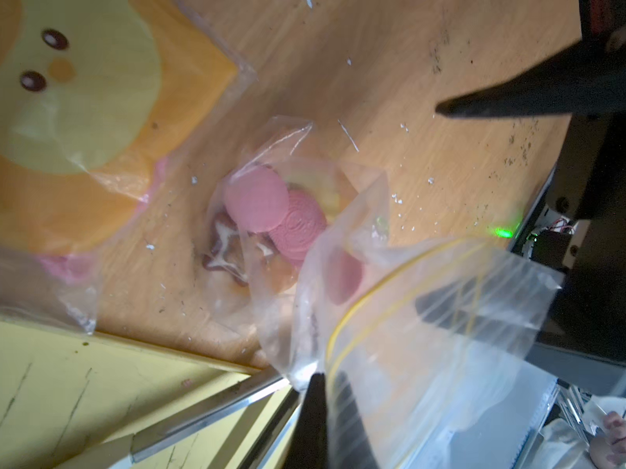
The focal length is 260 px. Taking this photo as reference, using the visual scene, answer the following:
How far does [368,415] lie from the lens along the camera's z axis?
0.079 metres

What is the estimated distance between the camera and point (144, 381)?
0.585 ft

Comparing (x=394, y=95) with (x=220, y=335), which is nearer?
(x=220, y=335)

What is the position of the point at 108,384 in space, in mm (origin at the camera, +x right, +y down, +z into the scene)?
(-127, 87, 169)

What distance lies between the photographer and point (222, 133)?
170 mm

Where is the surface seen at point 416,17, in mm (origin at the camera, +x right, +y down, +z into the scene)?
(89, -174, 223)

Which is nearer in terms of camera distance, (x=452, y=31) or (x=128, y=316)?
(x=128, y=316)

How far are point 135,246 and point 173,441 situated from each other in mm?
120

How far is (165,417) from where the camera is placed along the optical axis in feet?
0.625

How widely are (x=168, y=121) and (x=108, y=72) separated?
28 mm

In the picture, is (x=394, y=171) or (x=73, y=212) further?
(x=394, y=171)

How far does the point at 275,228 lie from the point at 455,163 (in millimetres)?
223

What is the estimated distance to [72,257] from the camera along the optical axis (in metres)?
0.121

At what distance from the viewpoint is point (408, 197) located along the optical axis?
0.869 ft

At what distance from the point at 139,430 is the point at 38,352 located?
0.263 feet

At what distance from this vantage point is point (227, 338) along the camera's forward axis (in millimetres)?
202

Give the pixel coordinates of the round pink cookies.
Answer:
[258, 199]

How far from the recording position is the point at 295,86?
0.613 feet
